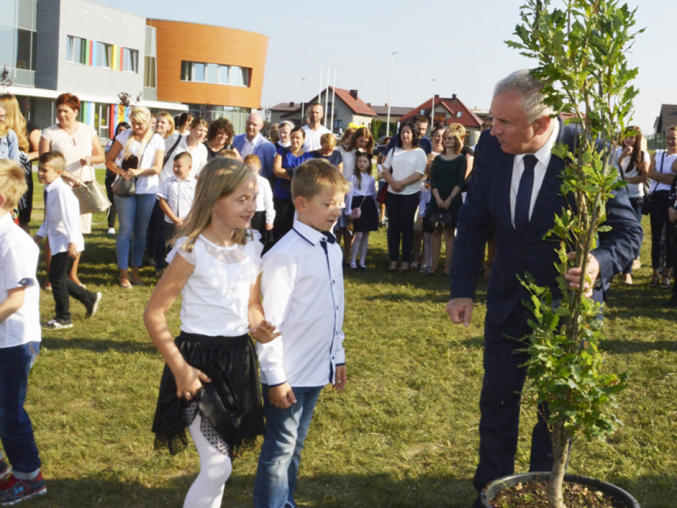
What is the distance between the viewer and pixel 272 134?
1534cm

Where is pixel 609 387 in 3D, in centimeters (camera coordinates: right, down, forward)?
(104, 52, 282)

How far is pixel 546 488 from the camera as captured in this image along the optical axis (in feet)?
10.7

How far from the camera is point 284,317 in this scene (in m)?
3.27

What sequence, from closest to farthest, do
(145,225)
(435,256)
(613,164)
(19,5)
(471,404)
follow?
(613,164), (471,404), (145,225), (435,256), (19,5)

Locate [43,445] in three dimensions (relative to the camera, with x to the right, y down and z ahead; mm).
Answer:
(-1834, 1189, 4551)

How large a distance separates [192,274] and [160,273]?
6989 mm

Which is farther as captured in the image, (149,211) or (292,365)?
(149,211)

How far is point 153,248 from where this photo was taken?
10.3m

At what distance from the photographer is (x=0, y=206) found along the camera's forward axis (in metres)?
3.69

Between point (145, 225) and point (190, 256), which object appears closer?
point (190, 256)

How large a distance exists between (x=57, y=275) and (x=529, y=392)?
5337 millimetres

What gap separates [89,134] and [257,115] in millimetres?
2271

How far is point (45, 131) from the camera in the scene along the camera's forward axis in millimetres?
8648

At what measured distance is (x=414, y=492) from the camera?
13.4 feet

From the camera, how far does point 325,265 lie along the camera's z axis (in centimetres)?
332

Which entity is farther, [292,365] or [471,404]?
[471,404]

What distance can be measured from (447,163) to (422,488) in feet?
23.0

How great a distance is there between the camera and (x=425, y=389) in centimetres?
573

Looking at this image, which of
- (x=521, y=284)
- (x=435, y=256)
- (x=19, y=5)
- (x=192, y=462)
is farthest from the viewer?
(x=19, y=5)

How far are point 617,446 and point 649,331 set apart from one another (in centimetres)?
333

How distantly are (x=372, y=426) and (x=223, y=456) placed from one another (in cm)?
196

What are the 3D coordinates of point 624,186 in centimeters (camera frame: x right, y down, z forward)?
(105, -25, 269)
